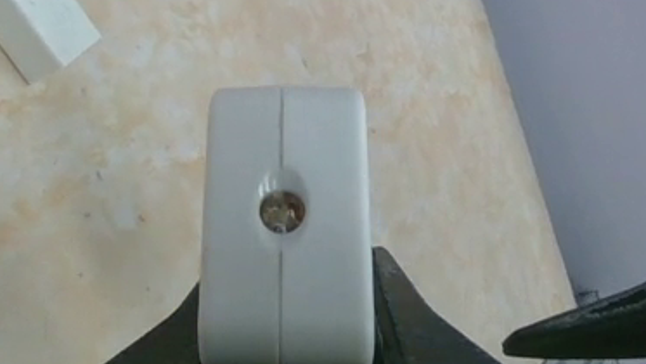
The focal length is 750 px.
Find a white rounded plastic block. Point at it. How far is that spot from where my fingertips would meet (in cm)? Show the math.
Where the fingertips would meet: pixel (306, 265), depth ≈ 14.9 cm
White rounded plastic block: pixel (286, 314), depth ≈ 9.1 cm
Ahead = object depth - fingertip depth = 9.1 - 14.9 = -5.8 cm
Right of the fingertips ≈ -0.2 cm
Down from the fingertips ≈ -0.2 cm
Distance = √(ahead² + right² + down²) = √((-5.8)² + (-0.2)² + (-0.2)²) = 5.8 cm
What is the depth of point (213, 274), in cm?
9.2
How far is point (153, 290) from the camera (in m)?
0.338
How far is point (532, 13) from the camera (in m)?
0.823
